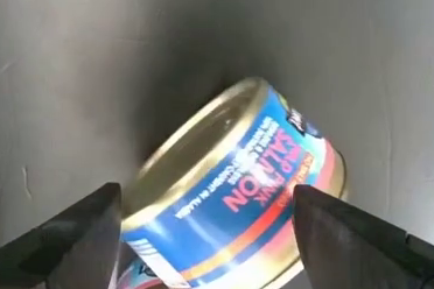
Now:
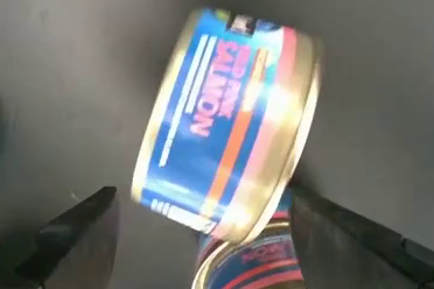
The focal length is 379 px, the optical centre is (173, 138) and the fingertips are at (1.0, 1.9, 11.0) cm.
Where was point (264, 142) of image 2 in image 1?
[280, 241]
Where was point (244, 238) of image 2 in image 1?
out of view
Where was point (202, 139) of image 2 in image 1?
[229, 212]
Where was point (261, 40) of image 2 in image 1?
[310, 144]
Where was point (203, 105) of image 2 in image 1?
[245, 183]
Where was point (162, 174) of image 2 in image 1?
[171, 224]
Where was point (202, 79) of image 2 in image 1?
[254, 159]
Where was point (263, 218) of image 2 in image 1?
out of view
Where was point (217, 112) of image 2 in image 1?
[255, 195]
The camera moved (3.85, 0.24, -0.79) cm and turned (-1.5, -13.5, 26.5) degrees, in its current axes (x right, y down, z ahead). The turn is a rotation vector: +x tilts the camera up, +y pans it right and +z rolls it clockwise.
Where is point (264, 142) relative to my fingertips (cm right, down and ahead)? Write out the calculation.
Match in image 1: (280, 241)
Lens distortion: small
Without the rotation = (280, 241) rotated by (1.5, 13.5, -26.5) degrees = (420, 155)
Parallax in x = 420 − 264 = 156 px
Pixels from centre = 420 − 173 = 247 px
Depth = (focal length × move right − pixels from centre × move ahead) ÷ parallax = (379 × 3.85 − 247 × (-0.79)) ÷ 156 = (1459.15 − (-195.13)) ÷ 156 = 1654.28 ÷ 156 = 10.6 cm
Right of the camera = (x − centre x) × depth ÷ focal length = (264 − 173) × 10.6 ÷ 379 = 2.5 cm
Down from the camera = (y − centre y) × depth ÷ focal length = (142 − 138) × 10.6 ÷ 379 = 0.1 cm
Offset = (right, down, depth) − fingertips = (2.5, 0.1, 10.6) − (1.0, 1.9, 11.0) = (1.5, -1.8, -0.4) cm
Between the fingers? maybe
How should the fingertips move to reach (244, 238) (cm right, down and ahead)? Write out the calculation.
Match in image 1: out of view, so can't triangulate
Estimated depth ≈ 12.2 cm
Right of the camera = (x − centre x) × depth ÷ focal length = (244 − 173) × 12.2 ÷ 379 = 2.3 cm
Down from the camera = (y − centre y) × depth ÷ focal length = (238 − 138) × 12.2 ÷ 379 = 3.2 cm
Offset = (right, down, depth) − fingertips = (2.3, 3.2, 12.2) − (1.0, 1.9, 11.0) = (1.3, 1.3, 1.2) cm
Between the fingers? maybe
